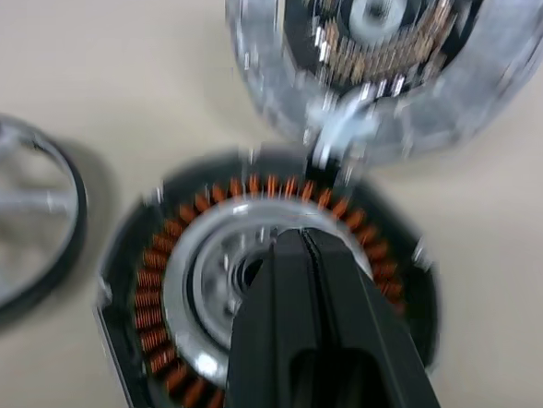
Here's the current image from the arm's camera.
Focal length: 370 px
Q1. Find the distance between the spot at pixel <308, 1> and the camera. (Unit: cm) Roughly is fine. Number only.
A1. 11

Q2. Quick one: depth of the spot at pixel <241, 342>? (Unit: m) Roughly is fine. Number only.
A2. 0.06

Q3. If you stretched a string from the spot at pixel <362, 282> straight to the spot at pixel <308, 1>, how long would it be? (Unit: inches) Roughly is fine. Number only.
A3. 4

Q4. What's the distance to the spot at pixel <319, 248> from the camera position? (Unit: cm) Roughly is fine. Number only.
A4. 8

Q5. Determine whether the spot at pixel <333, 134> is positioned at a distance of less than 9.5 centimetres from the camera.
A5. no

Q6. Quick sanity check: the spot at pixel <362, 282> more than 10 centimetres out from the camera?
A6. no

